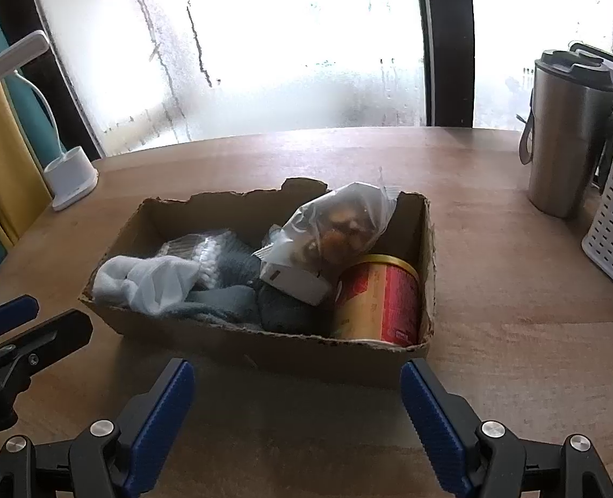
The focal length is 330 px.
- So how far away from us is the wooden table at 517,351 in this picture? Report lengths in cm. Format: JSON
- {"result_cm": 19.9}
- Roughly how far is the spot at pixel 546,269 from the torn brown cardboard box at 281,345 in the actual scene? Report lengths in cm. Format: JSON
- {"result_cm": 24.4}
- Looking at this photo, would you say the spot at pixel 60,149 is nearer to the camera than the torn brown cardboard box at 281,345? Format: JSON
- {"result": false}
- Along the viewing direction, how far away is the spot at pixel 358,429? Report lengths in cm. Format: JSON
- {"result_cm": 18.6}
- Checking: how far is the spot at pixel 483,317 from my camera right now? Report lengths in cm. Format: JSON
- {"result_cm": 22.6}
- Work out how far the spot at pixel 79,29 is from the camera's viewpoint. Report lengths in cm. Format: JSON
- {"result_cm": 46.7}
